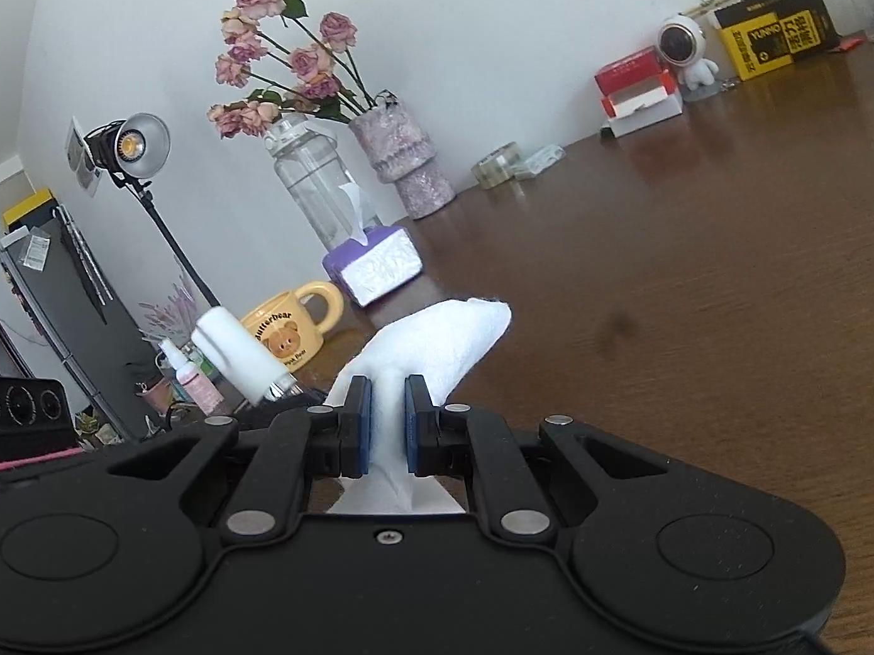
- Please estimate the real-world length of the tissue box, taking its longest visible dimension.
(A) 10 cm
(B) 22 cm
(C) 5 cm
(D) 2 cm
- (A) 10 cm
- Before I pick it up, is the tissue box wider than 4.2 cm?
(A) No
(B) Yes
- (B) Yes
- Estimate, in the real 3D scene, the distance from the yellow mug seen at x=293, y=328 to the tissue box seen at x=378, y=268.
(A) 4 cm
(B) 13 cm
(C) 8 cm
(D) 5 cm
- (B) 13 cm
